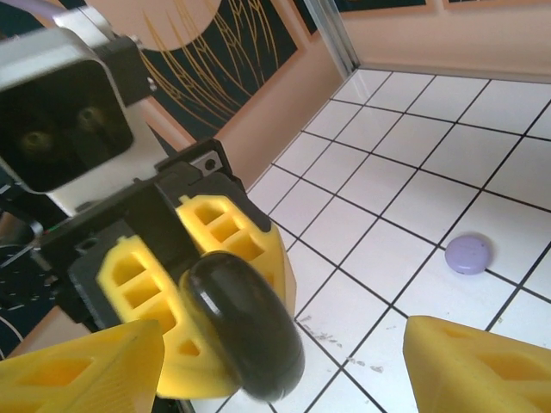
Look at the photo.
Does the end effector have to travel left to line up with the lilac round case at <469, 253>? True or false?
false
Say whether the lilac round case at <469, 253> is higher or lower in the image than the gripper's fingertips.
higher
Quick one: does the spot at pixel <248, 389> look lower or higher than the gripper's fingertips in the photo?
lower
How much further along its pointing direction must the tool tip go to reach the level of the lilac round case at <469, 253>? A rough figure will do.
27 centimeters
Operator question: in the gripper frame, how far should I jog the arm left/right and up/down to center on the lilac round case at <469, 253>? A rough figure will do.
23 centimeters right, 15 centimeters down
